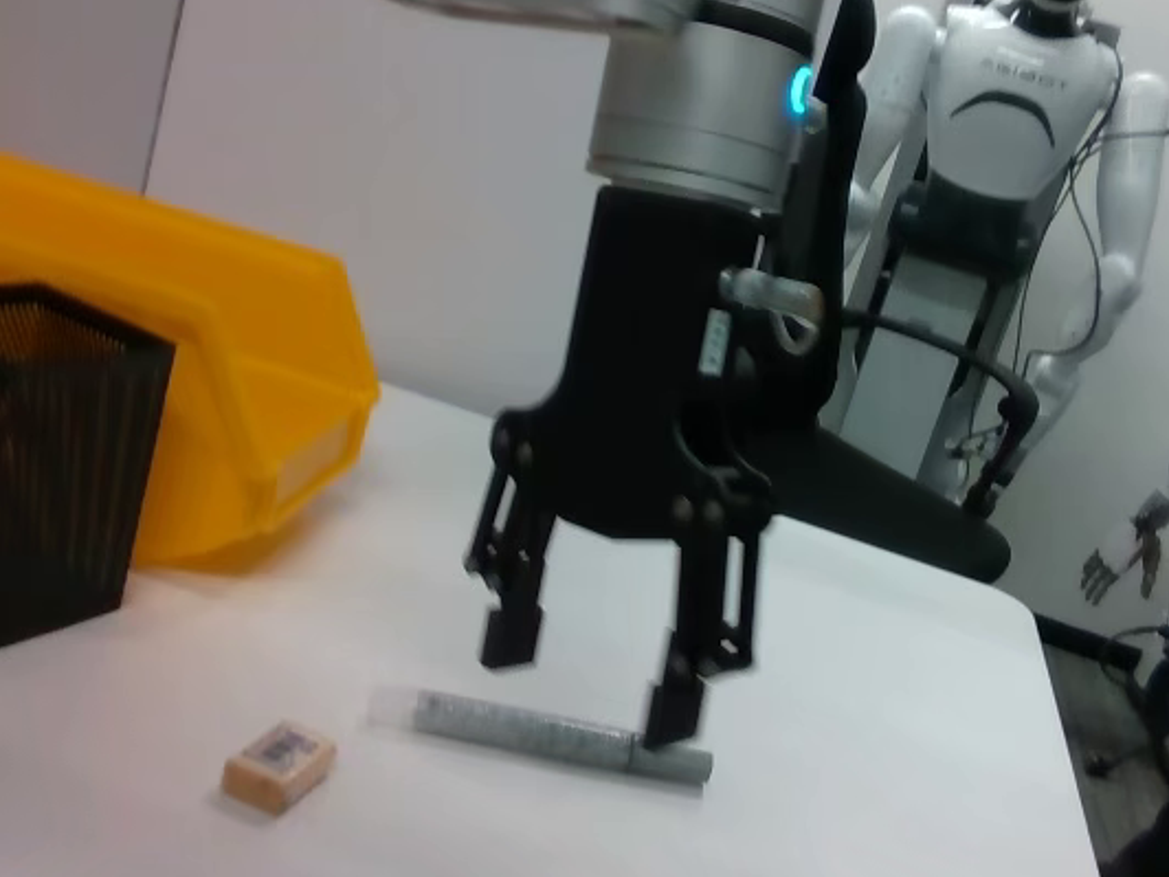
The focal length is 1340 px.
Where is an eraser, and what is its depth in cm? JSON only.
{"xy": [286, 763], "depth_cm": 42.8}
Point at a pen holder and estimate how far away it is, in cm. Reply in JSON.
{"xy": [80, 379], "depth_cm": 45.3}
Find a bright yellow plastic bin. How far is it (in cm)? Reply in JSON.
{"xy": [275, 390], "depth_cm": 65.0}
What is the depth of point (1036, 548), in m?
2.98
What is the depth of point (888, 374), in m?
2.66
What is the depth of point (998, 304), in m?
2.58
